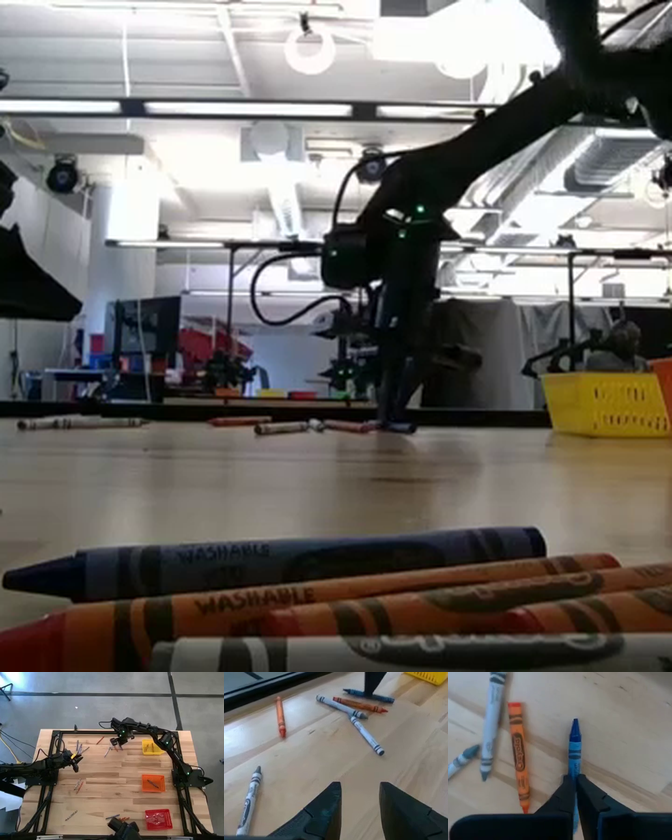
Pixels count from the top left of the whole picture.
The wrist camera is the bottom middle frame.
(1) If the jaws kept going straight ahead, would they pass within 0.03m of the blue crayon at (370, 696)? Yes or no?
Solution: No.
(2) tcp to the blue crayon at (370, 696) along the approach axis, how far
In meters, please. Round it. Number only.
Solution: 0.30
